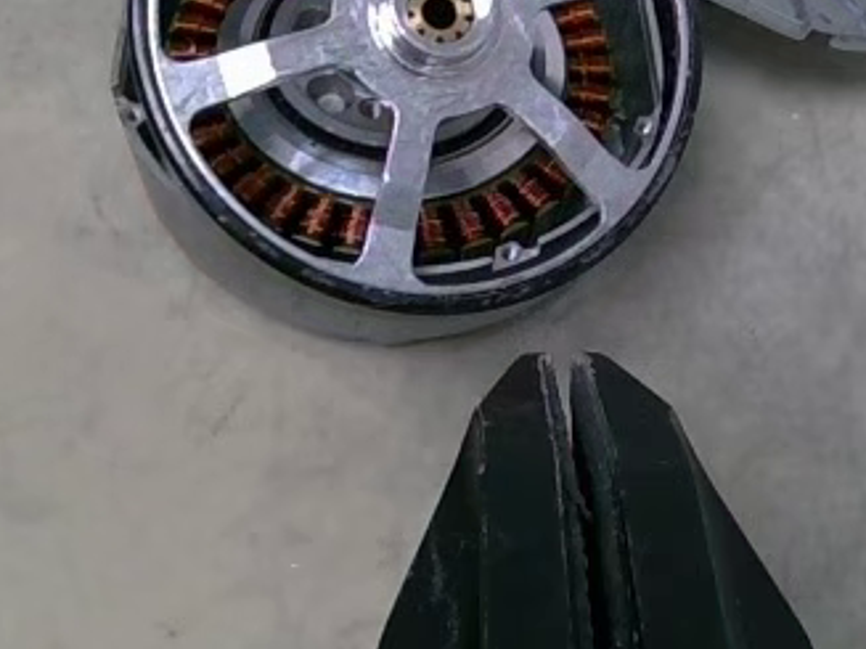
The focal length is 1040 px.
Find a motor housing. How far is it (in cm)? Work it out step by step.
Position in the image: (308, 279)
Edge pixels: (124, 7), (699, 89)
Size in the image = √((699 - 124)² + (89 - 7)²) = 581 px
Actual size ≈ 9.4 cm
Depth = focal length × actual size / size in the image = 1040 × 9.4 / 581 = 16.8 cm
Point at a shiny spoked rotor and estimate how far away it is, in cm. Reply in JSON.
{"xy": [422, 22], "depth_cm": 17.1}
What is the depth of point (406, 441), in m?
0.166
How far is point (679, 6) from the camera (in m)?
0.178
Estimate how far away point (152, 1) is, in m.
0.162
